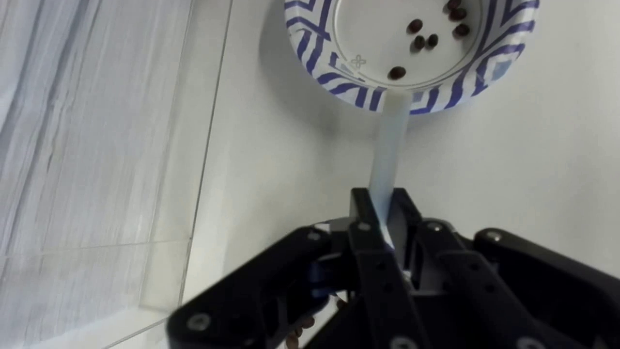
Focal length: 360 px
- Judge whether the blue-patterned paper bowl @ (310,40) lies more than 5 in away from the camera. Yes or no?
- yes
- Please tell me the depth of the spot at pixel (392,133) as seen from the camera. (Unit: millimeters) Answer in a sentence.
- The spot at pixel (392,133) has a depth from the camera of 164 mm.
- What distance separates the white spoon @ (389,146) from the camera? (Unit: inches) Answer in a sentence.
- The white spoon @ (389,146) sits 6.5 in from the camera.
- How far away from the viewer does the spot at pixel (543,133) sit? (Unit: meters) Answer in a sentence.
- The distance between the lens and the spot at pixel (543,133) is 0.228 m.
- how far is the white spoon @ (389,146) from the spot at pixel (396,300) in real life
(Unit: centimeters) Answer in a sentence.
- The 3D distance between the spot at pixel (396,300) and the white spoon @ (389,146) comes to 9.3 cm.
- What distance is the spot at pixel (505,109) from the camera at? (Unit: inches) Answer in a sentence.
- In camera coordinates, the spot at pixel (505,109) has a depth of 9.2 in.
